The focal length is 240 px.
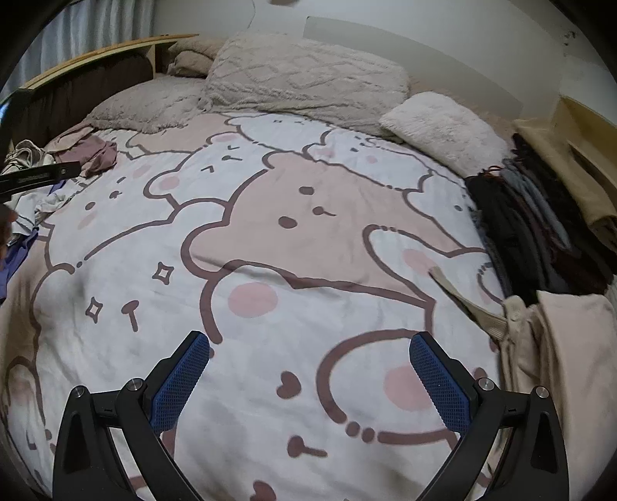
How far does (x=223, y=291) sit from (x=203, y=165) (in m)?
0.289

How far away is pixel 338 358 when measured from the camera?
19.9 centimetres

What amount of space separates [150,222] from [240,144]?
10.86 inches

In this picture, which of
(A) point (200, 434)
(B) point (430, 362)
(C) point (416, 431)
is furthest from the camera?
(C) point (416, 431)

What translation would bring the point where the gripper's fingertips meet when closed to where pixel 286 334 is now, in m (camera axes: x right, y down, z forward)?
(-0.023, 0.026, 0.078)

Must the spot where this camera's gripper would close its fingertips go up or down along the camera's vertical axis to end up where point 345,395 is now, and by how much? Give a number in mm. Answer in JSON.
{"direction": "down", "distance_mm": 73}

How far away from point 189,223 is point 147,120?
0.481 meters

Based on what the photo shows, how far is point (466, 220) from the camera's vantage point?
0.391 metres

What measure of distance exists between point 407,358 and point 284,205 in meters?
0.250

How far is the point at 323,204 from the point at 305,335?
0.671 feet

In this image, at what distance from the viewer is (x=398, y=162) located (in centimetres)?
49.9

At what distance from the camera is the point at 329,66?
577 millimetres

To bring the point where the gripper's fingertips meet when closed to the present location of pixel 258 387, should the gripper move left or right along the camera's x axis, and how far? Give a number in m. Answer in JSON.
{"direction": "left", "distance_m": 0.043}

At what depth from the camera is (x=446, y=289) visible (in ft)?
0.886

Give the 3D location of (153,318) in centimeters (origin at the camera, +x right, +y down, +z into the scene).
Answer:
(-15.4, 5.2, 19.3)

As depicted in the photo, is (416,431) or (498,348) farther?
(498,348)

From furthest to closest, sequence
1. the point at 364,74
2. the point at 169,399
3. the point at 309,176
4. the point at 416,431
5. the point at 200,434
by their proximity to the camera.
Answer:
1. the point at 364,74
2. the point at 309,176
3. the point at 416,431
4. the point at 200,434
5. the point at 169,399

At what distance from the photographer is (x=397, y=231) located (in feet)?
1.084

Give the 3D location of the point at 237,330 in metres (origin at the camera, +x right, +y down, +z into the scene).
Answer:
(-0.066, 0.059, 0.202)

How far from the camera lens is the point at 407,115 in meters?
0.534

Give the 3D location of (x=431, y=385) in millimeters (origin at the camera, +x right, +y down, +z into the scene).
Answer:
(51, 50, 81)

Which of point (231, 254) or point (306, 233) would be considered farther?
point (306, 233)

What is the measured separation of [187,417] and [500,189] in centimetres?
55.3

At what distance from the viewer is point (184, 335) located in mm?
189

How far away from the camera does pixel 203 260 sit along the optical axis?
247 mm

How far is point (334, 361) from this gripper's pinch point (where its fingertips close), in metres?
0.085

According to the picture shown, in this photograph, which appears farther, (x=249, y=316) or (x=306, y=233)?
(x=306, y=233)
